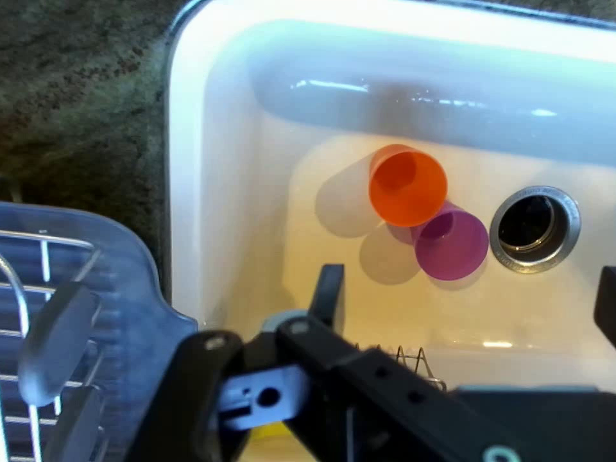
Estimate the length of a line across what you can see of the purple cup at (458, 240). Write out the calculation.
True span ≈ 7.6 cm
Edges: (421, 268), (483, 223)
Apparent span = √((483 − 421)² + (268 − 223)²) = 77 px
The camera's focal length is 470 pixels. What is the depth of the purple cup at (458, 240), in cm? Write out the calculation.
Depth = focal length × true span / apparent span = 470 × 7.6 / 77 = 46.4 cm
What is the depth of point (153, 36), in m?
0.271
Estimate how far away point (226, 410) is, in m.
0.102
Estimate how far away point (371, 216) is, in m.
0.530
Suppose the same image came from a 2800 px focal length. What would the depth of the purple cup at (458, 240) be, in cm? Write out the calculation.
Depth = focal length × true span / apparent span = 2800 × 7.6 / 77 = 276.4 cm
